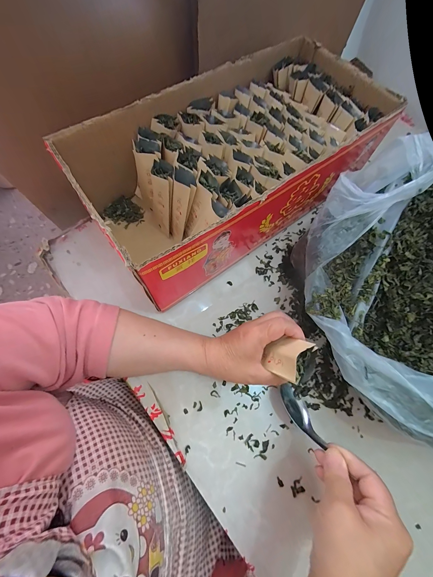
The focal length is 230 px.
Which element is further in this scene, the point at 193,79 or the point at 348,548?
the point at 193,79

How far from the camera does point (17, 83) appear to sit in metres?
0.333

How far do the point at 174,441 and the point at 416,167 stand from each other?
0.434 metres

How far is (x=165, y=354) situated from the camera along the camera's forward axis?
288 millimetres

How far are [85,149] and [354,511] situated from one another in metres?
0.525

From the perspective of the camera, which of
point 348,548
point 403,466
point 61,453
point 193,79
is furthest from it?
point 193,79

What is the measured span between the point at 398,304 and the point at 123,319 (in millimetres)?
351

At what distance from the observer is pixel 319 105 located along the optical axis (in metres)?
0.382

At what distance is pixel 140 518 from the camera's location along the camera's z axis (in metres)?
0.237

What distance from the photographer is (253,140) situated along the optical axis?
355 mm

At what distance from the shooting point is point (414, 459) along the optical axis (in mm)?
305

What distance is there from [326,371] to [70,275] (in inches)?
16.45

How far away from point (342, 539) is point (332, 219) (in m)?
0.313

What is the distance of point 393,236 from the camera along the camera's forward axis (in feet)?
0.931

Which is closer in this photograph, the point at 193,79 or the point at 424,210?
the point at 424,210

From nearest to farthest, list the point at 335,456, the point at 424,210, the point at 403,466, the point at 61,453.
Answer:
1. the point at 61,453
2. the point at 335,456
3. the point at 424,210
4. the point at 403,466

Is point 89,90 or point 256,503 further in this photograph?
point 89,90

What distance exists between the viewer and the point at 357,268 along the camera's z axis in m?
0.291

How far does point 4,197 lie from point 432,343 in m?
1.693

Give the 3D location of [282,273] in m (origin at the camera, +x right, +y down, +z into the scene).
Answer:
(0.109, -0.025, 0.389)

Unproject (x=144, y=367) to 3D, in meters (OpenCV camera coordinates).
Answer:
(-0.091, 0.100, 0.296)

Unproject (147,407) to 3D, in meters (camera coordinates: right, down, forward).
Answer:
(-0.091, 0.158, 0.311)

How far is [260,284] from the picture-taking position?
382 mm
